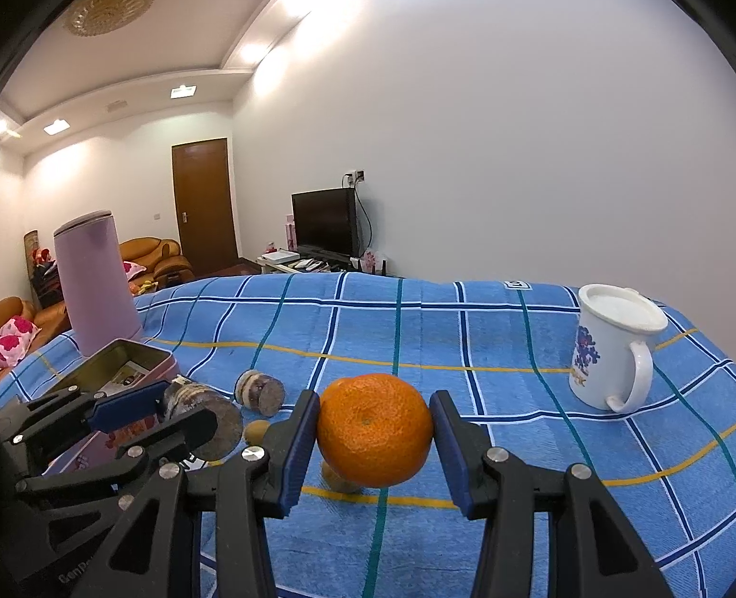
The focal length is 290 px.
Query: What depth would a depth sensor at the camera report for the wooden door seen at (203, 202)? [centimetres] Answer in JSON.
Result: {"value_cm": 367}
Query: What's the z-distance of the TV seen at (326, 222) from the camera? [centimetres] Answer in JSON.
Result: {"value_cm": 195}
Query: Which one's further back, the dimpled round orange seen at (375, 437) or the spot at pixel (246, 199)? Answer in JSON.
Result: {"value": "spot at pixel (246, 199)"}
